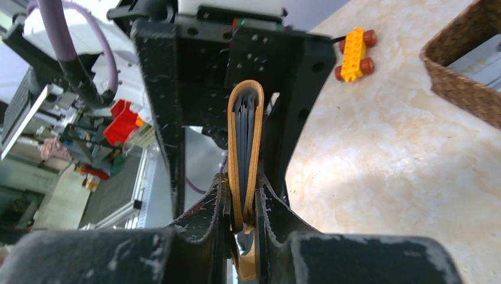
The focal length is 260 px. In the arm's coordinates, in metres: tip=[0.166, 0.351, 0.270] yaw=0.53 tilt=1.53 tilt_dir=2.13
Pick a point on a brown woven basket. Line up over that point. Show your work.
Brown woven basket: at (475, 26)
Going straight down, the gripper lands at: (381, 260)
Offset right in the picture ≈ 0.201 m
Offset up in the picture ≈ 0.231 m
Picture right, in the arm's axes = (cos(yaw), sin(yaw)) = (cos(0.53), sin(0.53)) = (0.863, 0.506)
Picture up, in the arm's axes = (-sin(yaw), cos(yaw)) = (-0.506, 0.863)
Move = offset right × picture right + offset up × picture up = 0.201 × (0.863, 0.506) + 0.231 × (-0.506, 0.863) = (0.057, 0.301) m
Target = tip + move = (0.166, 0.351) + (0.057, 0.301) = (0.223, 0.652) m
Length of the move = √(0.057² + 0.301²) = 0.306 m
Lined up already (within 0.02 m)? 0.306 ≥ 0.02, so no
